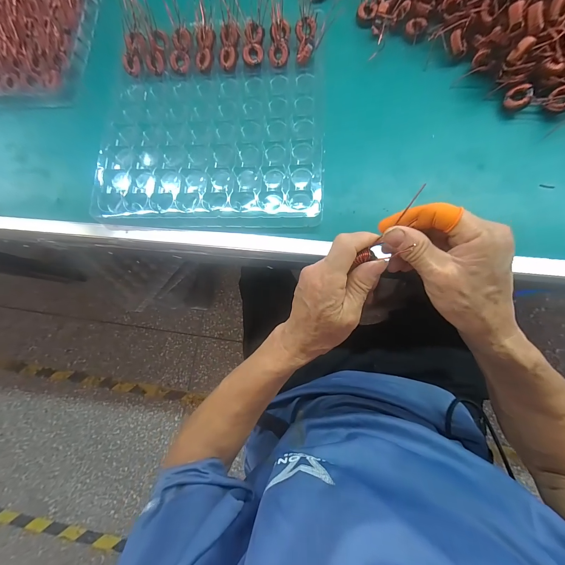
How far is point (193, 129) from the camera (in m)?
0.329
